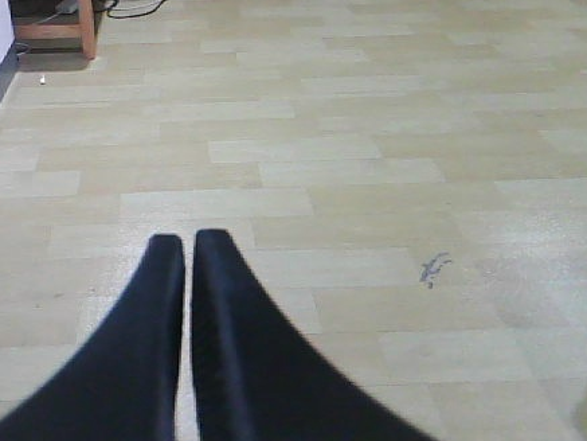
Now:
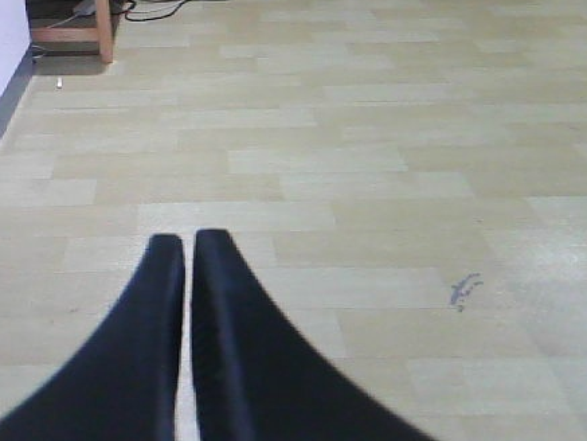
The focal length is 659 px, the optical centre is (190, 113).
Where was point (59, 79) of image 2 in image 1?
[43, 75]
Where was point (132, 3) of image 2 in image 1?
[114, 1]
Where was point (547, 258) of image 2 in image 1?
[513, 238]
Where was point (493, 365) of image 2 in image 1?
[460, 337]
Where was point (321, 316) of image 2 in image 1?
[298, 295]
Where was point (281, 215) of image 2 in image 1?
[260, 202]
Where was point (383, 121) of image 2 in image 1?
[359, 112]
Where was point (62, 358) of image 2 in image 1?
[49, 339]
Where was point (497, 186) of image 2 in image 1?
[467, 171]
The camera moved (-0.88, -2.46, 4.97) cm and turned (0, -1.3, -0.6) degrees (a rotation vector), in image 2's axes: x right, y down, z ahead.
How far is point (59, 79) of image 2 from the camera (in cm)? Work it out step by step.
In image 1: (43, 75)
Lens distortion: small
Corrected for the turn = (43, 75) rotated by (0, 1.3, 0.6) degrees = (59, 74)
Disparity in y = 74 - 79 = -5 px, too small to triangulate
Depth ≈ 231.4 cm
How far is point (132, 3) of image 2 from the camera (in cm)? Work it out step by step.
In image 1: (114, 1)
Lens distortion: small
Corrected for the turn = (114, 1) rotated by (0, 1.3, 0.6) degrees = (130, 1)
Disparity in x = 130 - 132 = -2 px, too small to triangulate
Depth ≈ 302.3 cm
